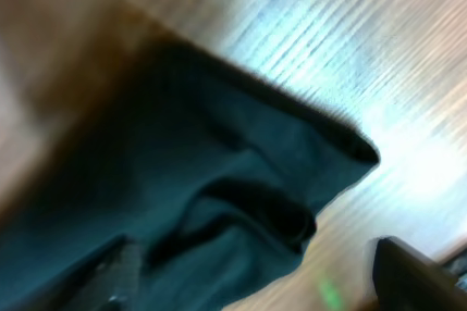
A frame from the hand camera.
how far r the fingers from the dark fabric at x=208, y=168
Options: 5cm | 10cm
5cm
